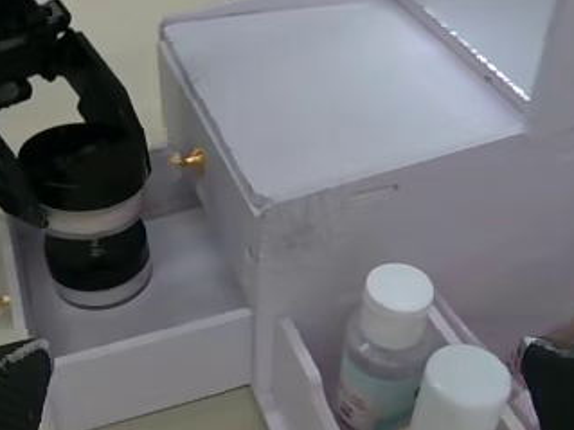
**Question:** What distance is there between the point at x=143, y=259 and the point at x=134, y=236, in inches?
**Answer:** 0.7 inches

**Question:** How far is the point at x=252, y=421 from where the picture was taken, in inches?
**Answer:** 12.9 inches

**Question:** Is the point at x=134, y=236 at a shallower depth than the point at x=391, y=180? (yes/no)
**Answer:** No

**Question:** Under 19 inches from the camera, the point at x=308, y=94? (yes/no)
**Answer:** Yes

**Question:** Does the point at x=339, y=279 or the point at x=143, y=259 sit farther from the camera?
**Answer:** The point at x=143, y=259

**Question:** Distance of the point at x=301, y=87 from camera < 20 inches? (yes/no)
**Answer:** Yes

